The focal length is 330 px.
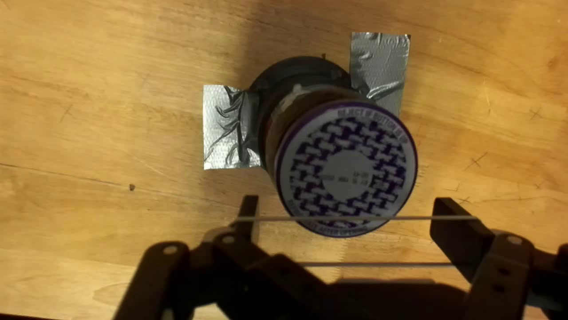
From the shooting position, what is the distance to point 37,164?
264 mm

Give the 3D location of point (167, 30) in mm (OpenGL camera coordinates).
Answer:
(-89, 98, -244)

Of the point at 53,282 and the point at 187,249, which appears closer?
the point at 187,249

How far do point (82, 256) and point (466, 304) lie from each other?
1.032 ft

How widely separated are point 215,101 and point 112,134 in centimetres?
8.7

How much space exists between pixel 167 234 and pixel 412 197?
0.744ft

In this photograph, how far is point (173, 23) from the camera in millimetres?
243

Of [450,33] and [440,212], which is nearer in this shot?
[440,212]

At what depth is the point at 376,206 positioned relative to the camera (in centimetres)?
15.2

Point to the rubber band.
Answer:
[341, 218]

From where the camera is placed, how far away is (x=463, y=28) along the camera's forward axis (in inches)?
10.38

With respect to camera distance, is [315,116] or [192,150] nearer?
[315,116]

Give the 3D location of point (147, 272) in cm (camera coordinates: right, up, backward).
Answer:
(-4.1, -3.3, -9.7)

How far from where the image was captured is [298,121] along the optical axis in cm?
14.0

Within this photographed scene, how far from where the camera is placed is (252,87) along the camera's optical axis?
10.28 inches

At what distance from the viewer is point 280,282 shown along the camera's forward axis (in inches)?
3.39

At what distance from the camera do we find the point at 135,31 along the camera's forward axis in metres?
0.242

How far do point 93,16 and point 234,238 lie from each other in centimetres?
21.7
